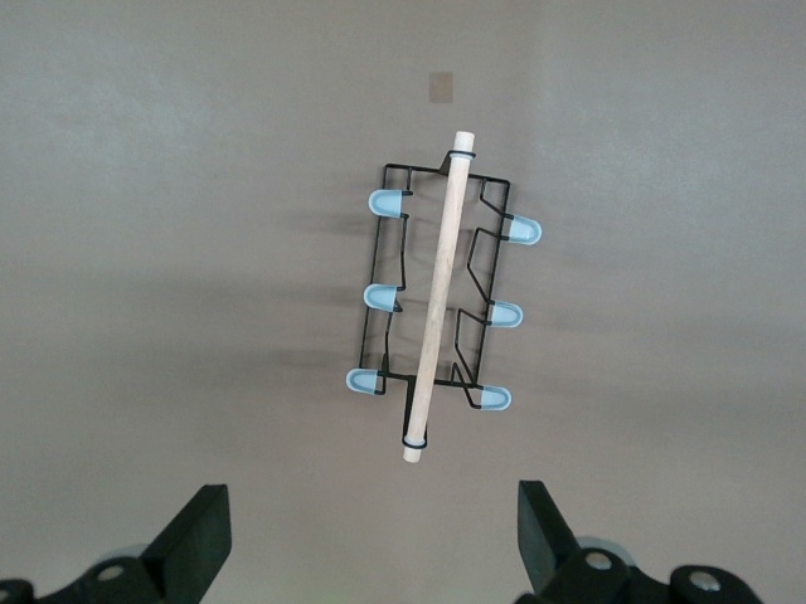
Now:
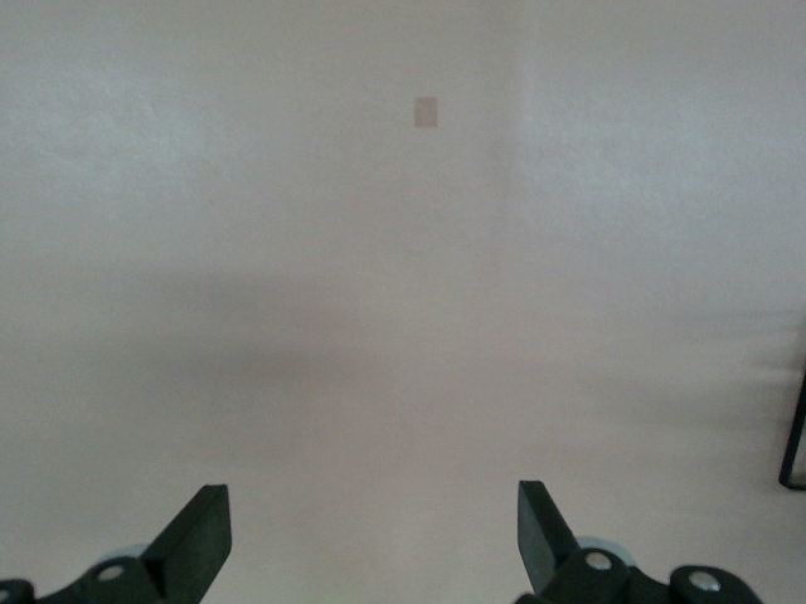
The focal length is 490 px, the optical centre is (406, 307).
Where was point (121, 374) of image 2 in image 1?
[118, 354]
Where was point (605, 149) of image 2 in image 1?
[625, 129]
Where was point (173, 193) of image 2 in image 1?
[176, 166]
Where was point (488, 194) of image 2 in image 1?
[503, 174]
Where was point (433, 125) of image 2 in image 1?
[448, 100]
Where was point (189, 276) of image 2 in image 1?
[191, 253]
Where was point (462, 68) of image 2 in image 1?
[480, 42]
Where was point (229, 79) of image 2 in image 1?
[238, 49]
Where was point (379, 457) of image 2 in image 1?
[384, 445]
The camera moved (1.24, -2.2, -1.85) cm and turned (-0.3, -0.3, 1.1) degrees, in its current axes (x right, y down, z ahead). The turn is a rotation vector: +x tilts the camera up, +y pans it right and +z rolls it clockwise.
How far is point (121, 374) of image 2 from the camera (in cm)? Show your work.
In image 1: (118, 354)
Lens distortion: small
With the camera's turn undone = (118, 354) rotated by (0.3, 0.3, -1.1) degrees = (123, 357)
Parallax in y = 357 - 374 = -17 px
Pixels from centre = 357 - 307 = 50 px
Depth = (focal length × move down - pixels from centre × move ahead) / parallax = (490 × (-2.2) - 50 × (-1.85)) / (-17) = (-1078 - (-92.5)) / (-17) = -985.5 / (-17) = 58.0 cm
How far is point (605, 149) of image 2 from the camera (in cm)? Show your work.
In image 1: (625, 129)
Lens distortion: small
With the camera's turn undone = (625, 129) rotated by (0.3, 0.3, -1.1) degrees = (625, 121)
Parallax in y = 121 - 149 = -28 px
Pixels from centre = 121 - 307 = -186 px
Depth = (focal length × move down - pixels from centre × move ahead) / parallax = (490 × (-2.2) - (-186) × (-1.85)) / (-28) = (-1078 - 344.1) / (-28) = -1422.1 / (-28) = 50.8 cm
